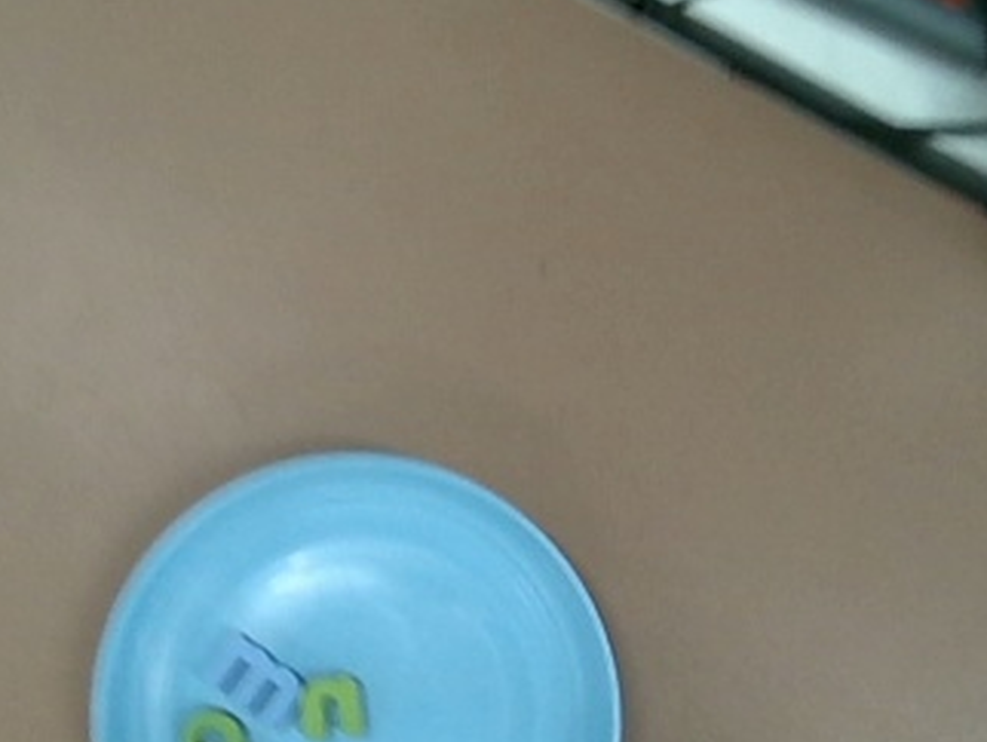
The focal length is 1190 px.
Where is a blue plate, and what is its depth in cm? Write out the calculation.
Position in the image: (357, 682)
Opposite edges: (93, 719), (617, 719)
Size in pixels = 617 - 93 = 524 px
True size ≈ 19.9 cm
Depth = focal length · true size / size in pixels = 1190 · 19.9 / 524 = 45.2 cm
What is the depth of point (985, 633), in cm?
47.2
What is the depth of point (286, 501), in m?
0.462
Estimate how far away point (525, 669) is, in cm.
46.4
